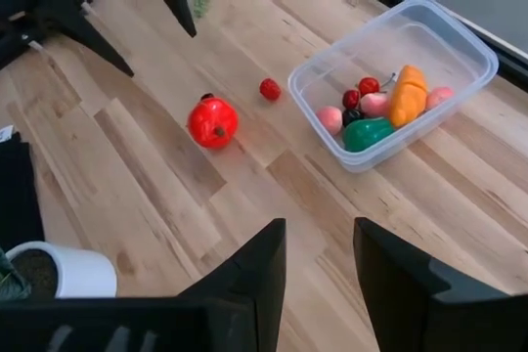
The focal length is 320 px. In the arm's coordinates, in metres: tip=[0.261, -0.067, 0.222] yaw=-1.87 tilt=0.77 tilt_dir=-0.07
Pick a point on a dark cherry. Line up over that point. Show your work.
Dark cherry: at (351, 115)
Spot straight below the gripper: (353, 281)
Gap right in the picture ≈ 0.010 m
Gap up in the picture ≈ 0.178 m
Picture right, in the arm's axes = (cos(yaw), sin(yaw)) = (cos(-1.87), sin(-1.87)) = (-0.295, -0.956)
Picture up, in the arm's axes = (-sin(yaw), cos(yaw)) = (0.956, -0.295)
Move = gap right × picture right + gap up × picture up = 0.010 × (-0.295, -0.956) + 0.178 × (0.956, -0.295) = (0.167, -0.062) m
Goal = tip + move = (0.261, -0.067) + (0.167, -0.062) = (0.428, -0.129) m
Distance to move = √(0.167² + (-0.062)²) = 0.178 m
Already lined up (within 0.02 m)? 0.178 ≥ 0.02, so no
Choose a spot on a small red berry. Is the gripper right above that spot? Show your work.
Small red berry: at (269, 87)
Spot straight below the gripper: (353, 281)
Gap right in the picture ≈ -0.089 m
Gap up in the picture ≈ 0.233 m
Picture right, in the arm's axes = (cos(yaw), sin(yaw)) = (cos(-1.87), sin(-1.87)) = (-0.295, -0.956)
Picture up, in the arm's axes = (-sin(yaw), cos(yaw)) = (0.956, -0.295)
Move = gap right × picture right + gap up × picture up = -0.089 × (-0.295, -0.956) + 0.233 × (0.956, -0.295) = (0.249, 0.016) m
Goal = tip + move = (0.261, -0.067) + (0.249, 0.016) = (0.510, -0.051) m
Distance to move = √(0.249² + 0.016²) = 0.250 m
Lined up (within 0.02 m)? 0.250 ≥ 0.02, so no
